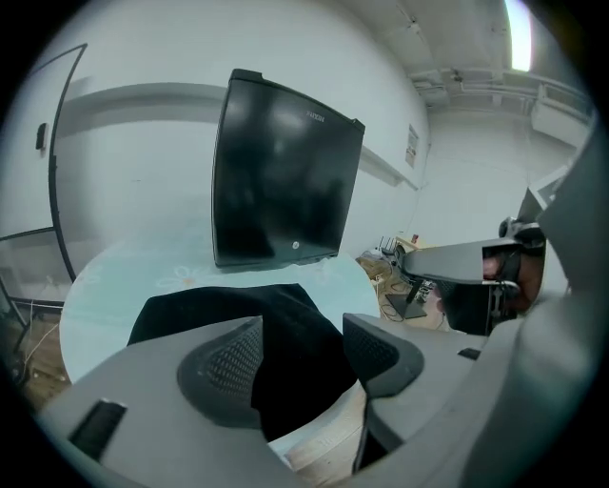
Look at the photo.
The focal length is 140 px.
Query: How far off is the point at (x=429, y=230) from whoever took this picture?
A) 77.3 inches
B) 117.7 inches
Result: A
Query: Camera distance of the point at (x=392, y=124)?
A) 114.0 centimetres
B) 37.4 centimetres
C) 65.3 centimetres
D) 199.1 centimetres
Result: A
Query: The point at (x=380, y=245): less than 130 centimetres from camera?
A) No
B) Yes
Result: A
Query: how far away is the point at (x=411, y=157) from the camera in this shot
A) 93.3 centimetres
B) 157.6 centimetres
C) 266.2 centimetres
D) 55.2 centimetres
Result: B
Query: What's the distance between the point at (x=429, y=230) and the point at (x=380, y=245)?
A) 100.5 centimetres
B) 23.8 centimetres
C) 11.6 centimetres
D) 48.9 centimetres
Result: A
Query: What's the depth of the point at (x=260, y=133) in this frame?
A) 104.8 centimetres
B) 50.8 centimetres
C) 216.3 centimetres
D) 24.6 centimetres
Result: D
